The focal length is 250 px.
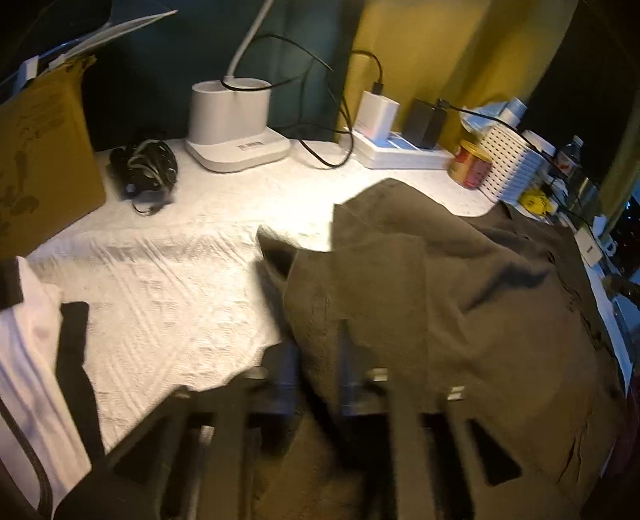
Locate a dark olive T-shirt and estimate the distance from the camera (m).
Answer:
(440, 288), 0.156 m

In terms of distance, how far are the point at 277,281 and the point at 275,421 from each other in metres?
0.077

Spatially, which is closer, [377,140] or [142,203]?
[142,203]

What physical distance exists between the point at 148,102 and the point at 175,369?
0.878 feet

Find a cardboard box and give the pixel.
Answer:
(40, 160)

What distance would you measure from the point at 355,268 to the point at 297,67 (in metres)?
0.243

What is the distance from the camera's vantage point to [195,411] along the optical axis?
6.1 cm

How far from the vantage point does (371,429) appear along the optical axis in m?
0.062

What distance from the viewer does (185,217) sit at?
161 millimetres

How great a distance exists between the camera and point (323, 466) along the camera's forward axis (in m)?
0.085

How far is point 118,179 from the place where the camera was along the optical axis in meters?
0.163

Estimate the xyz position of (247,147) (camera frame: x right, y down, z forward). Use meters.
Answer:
(-0.071, -0.119, 0.223)

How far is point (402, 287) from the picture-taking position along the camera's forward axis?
5.36 inches

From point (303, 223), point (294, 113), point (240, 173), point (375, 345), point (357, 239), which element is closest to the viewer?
point (375, 345)

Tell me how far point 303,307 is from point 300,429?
5.9cm

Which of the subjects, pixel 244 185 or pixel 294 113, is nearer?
pixel 244 185

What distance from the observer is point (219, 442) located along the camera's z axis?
4.6 cm

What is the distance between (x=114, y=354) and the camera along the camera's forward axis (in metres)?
0.091

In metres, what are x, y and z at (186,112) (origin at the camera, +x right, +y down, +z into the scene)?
(-0.148, -0.172, 0.210)
